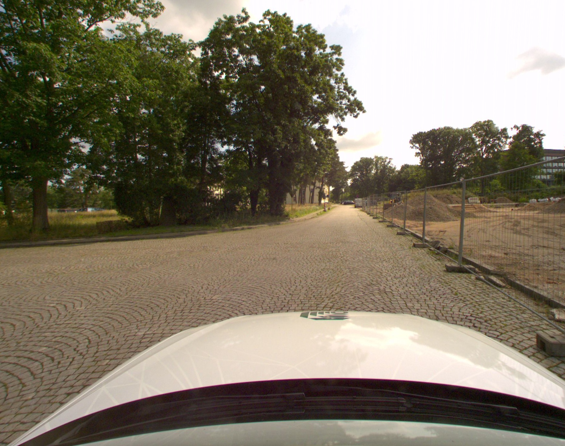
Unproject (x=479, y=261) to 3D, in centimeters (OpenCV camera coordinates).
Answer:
(534, 105, 741)

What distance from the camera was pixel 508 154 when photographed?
232ft

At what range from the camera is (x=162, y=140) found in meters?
22.4

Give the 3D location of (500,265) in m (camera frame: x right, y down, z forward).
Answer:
(5.49, 1.07, 6.85)

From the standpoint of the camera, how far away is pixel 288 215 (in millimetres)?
28686

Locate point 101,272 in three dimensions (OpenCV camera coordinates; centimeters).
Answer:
(-447, 121, 818)

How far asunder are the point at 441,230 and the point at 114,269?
15.6 meters

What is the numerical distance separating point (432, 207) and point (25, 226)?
94.7ft

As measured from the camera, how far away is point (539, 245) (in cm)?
985

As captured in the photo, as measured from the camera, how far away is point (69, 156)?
18.0 meters

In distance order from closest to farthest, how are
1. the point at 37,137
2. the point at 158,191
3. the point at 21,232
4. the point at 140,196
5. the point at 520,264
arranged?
1. the point at 520,264
2. the point at 37,137
3. the point at 21,232
4. the point at 140,196
5. the point at 158,191

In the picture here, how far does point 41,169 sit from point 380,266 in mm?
16012

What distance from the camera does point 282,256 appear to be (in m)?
8.56

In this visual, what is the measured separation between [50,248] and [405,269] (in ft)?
50.3

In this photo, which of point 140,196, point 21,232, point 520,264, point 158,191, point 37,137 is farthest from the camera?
point 158,191

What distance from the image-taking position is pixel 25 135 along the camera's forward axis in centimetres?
1702

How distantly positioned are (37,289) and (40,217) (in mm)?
15036

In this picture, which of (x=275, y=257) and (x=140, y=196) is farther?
(x=140, y=196)

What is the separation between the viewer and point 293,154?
79.4 feet

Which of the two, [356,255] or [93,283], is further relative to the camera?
[356,255]

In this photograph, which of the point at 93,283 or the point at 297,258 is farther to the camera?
the point at 297,258

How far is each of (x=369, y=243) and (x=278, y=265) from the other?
441cm

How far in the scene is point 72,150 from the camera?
16.3 m
